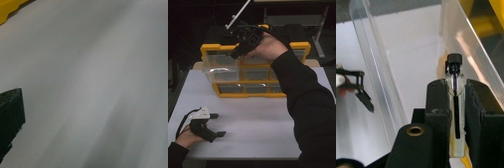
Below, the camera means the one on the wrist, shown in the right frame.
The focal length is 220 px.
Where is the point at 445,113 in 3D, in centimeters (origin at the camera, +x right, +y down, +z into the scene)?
(0.9, 1.0, 7.6)

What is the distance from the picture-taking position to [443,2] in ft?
0.64

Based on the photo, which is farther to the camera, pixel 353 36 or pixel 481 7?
pixel 353 36

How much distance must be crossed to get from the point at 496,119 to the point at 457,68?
33mm

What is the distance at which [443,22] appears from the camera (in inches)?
8.67

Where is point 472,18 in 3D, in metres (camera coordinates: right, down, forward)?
(0.060, -0.074, 0.240)

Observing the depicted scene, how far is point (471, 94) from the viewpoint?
0.09m

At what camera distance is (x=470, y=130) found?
8.4 cm

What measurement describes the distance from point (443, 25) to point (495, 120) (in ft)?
0.56

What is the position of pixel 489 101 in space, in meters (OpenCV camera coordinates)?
(0.026, 0.007, 0.080)

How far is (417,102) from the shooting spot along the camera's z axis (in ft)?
1.43

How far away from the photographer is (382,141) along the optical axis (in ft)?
1.34

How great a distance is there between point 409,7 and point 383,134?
0.28 meters

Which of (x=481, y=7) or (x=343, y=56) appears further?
(x=343, y=56)

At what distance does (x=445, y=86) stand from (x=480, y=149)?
31mm

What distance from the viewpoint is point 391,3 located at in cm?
17.8

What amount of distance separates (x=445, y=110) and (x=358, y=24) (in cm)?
12.2

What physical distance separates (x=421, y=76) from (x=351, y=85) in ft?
0.51

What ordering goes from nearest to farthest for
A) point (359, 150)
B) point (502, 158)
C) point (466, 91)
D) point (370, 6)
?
1. point (502, 158)
2. point (466, 91)
3. point (370, 6)
4. point (359, 150)

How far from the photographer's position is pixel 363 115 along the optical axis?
428mm

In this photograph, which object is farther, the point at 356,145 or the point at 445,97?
the point at 356,145

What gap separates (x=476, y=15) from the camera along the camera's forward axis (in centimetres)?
23.7

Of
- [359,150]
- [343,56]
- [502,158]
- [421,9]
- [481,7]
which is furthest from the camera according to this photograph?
[343,56]
